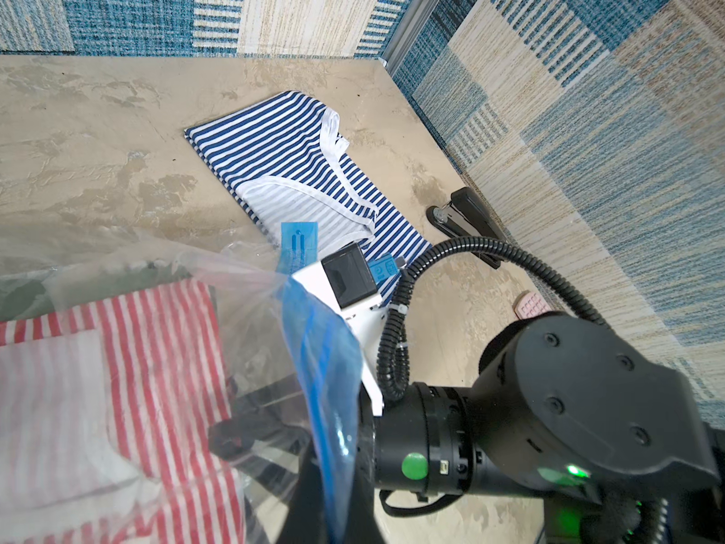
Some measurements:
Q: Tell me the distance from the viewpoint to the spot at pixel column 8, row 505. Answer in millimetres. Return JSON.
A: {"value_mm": 145}
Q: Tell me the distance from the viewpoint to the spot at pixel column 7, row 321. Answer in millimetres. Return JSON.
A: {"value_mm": 184}
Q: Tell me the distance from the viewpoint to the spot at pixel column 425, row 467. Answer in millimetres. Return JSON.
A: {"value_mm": 169}
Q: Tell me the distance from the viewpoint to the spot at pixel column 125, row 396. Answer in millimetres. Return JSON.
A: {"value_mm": 193}
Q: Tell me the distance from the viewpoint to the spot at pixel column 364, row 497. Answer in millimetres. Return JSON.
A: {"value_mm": 68}
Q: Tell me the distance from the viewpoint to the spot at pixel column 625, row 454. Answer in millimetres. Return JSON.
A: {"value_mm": 121}
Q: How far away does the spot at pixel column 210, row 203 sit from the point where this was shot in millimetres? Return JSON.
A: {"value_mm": 319}
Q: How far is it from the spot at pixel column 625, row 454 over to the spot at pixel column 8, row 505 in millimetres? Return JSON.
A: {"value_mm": 289}
